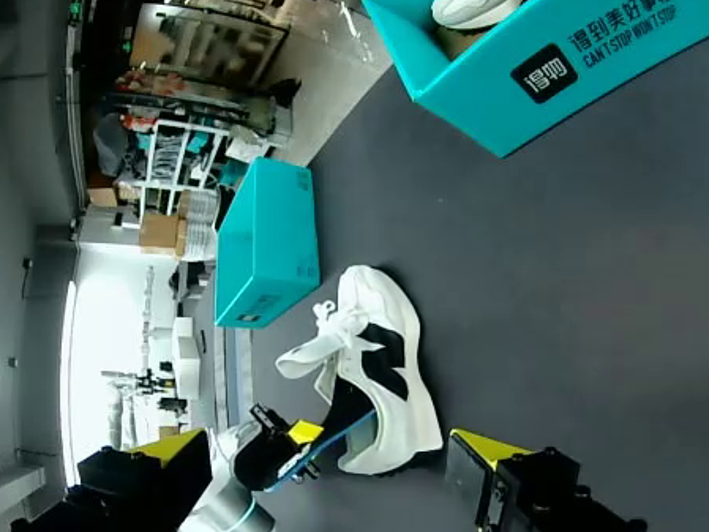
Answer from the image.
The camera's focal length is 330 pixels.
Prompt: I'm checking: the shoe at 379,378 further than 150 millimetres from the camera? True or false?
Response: True.

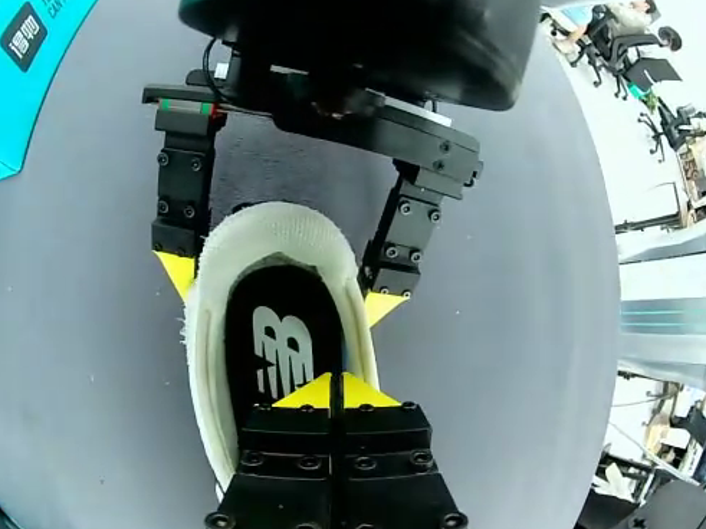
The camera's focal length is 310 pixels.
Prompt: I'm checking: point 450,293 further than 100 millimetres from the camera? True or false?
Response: True.

